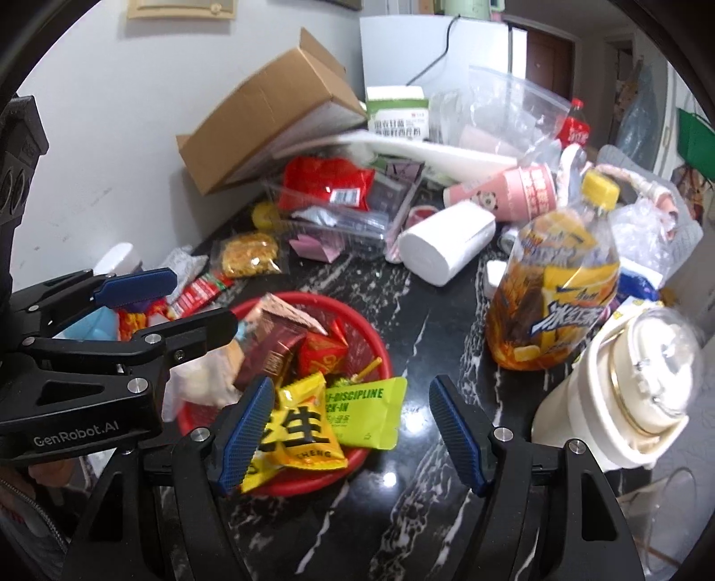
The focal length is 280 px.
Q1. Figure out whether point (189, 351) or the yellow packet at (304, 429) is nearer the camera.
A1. Point (189, 351)

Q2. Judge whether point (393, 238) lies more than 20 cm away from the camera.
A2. Yes

